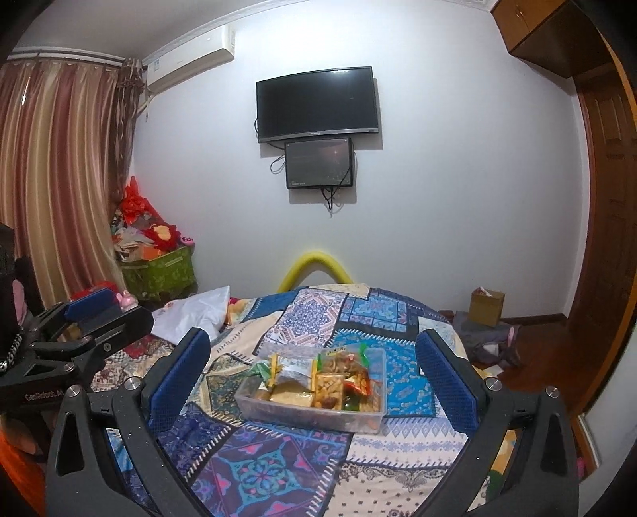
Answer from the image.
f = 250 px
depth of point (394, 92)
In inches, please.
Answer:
About 45.1 inches
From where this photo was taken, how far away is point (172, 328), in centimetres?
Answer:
About 93.7 centimetres
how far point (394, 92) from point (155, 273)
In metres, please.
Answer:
About 1.894 metres
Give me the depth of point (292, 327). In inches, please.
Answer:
About 25.9 inches
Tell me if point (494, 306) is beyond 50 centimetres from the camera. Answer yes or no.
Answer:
Yes
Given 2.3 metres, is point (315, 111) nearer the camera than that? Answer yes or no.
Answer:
Yes
